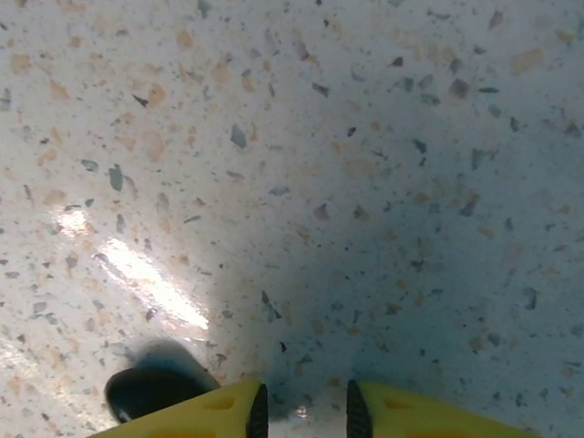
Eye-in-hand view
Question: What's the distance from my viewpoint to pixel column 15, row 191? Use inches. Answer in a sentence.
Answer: The camera is 3.6 inches from pixel column 15, row 191.

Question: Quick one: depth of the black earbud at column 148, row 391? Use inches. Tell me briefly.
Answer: Approximately 3.5 inches.

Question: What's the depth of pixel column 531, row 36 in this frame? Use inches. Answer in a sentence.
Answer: The depth is 2.9 inches.

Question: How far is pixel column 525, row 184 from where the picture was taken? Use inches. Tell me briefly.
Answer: Close to 3.1 inches.

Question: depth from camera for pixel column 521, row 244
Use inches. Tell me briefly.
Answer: 3.2 inches from the camera.

